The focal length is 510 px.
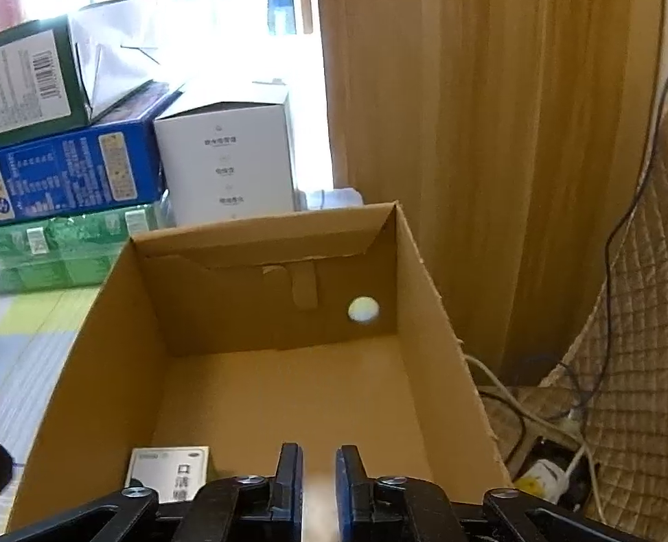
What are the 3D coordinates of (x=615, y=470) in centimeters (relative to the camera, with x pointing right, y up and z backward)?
(42.6, -28.5, -64.5)

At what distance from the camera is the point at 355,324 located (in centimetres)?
44.1

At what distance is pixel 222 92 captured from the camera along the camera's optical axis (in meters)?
0.516

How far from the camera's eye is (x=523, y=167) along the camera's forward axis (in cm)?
71.7

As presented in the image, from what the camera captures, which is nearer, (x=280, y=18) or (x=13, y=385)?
(x=13, y=385)

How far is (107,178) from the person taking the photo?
19.34 inches

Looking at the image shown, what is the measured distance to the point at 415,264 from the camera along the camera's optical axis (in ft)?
1.083

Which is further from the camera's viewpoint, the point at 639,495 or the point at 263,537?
the point at 639,495

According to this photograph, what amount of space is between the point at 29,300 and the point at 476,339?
721 millimetres

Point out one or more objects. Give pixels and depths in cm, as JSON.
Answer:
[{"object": "long white spray carton", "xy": [173, 470], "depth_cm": 30.8}, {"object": "open cardboard box", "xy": [94, 340], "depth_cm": 29.8}]

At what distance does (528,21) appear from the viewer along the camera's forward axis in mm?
600

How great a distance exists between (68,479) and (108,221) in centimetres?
34.3

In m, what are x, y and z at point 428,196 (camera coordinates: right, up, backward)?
(0.137, 0.110, -0.739)

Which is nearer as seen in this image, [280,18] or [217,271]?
[217,271]

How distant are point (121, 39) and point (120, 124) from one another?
146 mm

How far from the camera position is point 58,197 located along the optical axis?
0.499 m

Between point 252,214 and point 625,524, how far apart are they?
25.32 inches

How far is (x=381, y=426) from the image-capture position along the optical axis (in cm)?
37.1
